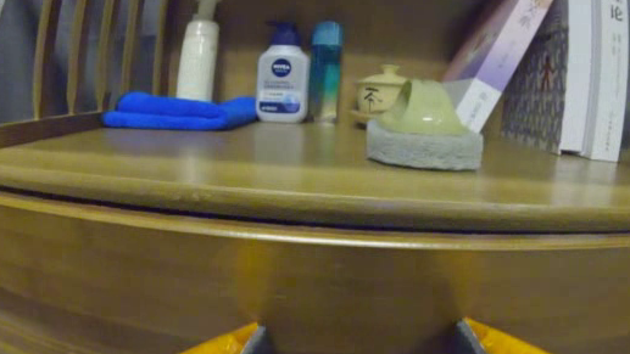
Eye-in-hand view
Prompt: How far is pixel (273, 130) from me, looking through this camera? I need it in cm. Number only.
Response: 40.6

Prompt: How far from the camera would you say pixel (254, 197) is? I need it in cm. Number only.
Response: 15.0

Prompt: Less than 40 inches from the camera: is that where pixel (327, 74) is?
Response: yes

